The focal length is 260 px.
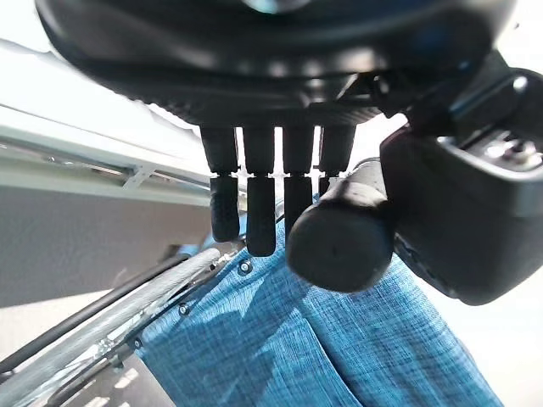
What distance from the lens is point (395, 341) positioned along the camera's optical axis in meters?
0.22

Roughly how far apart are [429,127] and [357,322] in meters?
0.22

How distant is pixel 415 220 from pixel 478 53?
39 millimetres

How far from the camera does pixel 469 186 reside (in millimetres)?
55

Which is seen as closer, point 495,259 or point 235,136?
point 495,259

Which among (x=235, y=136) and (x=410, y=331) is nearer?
(x=235, y=136)

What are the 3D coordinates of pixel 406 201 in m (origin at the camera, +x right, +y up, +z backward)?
(0.033, 0.003, -0.069)

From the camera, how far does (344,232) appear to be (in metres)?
0.07

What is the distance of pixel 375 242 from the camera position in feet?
0.21

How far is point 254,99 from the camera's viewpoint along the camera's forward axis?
62 mm

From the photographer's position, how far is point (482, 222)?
0.06 m

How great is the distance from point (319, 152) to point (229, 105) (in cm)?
7.2

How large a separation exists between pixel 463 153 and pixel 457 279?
4.2 cm

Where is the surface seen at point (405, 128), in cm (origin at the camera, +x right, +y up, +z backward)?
(3.3, 2.3, -6.9)

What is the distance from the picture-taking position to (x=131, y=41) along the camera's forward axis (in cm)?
4.6

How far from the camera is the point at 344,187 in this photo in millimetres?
80

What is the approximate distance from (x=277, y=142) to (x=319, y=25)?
0.260ft

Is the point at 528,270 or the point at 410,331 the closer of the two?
the point at 528,270

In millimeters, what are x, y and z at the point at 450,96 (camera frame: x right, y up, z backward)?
(37, 26, -57)

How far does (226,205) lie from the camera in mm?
134

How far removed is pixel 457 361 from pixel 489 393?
35 millimetres

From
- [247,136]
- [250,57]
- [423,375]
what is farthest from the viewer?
[423,375]

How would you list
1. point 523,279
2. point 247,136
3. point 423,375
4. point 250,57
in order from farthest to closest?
point 423,375 > point 247,136 > point 523,279 > point 250,57
